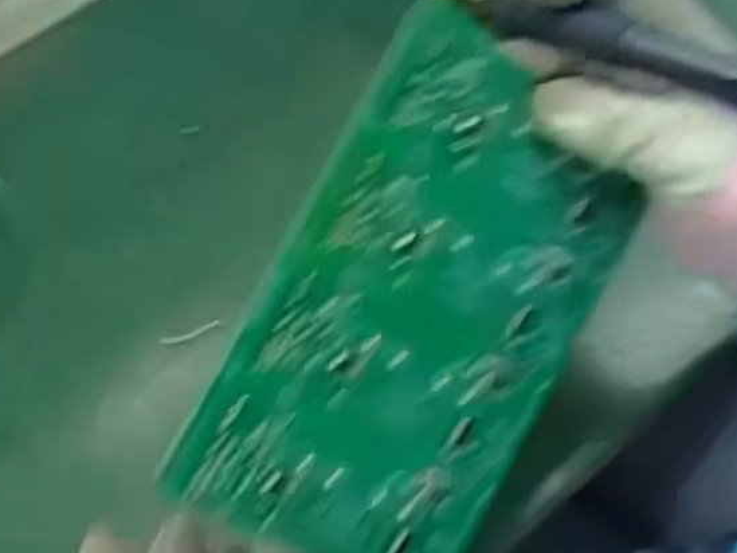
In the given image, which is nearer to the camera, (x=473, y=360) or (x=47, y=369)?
(x=473, y=360)

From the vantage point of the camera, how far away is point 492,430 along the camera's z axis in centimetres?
36.3

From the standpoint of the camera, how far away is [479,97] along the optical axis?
34.3 centimetres

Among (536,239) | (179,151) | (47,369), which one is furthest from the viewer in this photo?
(179,151)

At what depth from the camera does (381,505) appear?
349mm

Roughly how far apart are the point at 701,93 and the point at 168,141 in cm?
31.8

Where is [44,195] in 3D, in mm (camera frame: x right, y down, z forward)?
(-168, -42, 523)

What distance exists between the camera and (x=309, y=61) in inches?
23.47

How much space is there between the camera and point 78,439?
0.47m

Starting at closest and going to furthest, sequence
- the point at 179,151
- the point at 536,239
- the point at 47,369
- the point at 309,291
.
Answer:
1. the point at 309,291
2. the point at 536,239
3. the point at 47,369
4. the point at 179,151

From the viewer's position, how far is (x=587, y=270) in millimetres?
373

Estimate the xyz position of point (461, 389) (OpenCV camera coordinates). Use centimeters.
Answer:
(3.3, 4.1, 35.6)

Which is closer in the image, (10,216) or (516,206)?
(516,206)

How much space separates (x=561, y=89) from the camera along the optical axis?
34.7 centimetres

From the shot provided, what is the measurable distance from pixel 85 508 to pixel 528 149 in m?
0.26

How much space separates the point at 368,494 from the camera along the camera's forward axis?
346mm

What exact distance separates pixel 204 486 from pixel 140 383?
17.1 centimetres

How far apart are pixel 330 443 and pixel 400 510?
1.51 inches

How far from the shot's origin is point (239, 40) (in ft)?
1.94

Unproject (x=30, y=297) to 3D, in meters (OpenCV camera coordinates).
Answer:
(-0.169, 0.010, 0.502)

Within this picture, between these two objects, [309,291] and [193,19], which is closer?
[309,291]

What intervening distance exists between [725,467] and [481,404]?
0.773ft

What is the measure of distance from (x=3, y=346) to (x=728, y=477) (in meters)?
0.38
